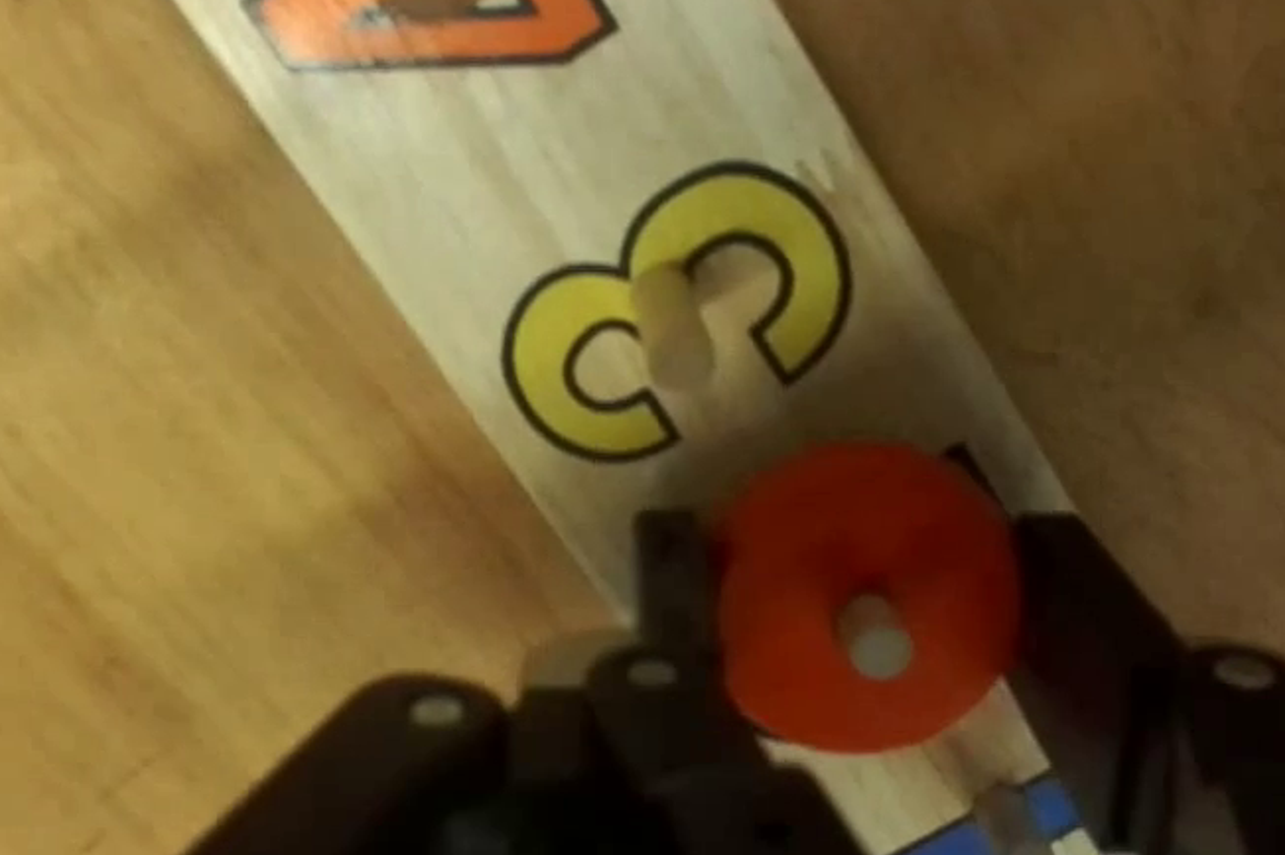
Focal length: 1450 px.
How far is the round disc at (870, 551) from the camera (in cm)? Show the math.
True size: about 3.5 cm
Endpoints: (870, 442), (870, 753)
Size in pixels = 753 - 442 = 311 px
Distance = focal length * true size / size in pixels = 1450 * 3.5 / 311 = 16.3 cm
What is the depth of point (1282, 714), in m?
0.119
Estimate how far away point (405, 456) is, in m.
0.182
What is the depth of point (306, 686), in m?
0.192
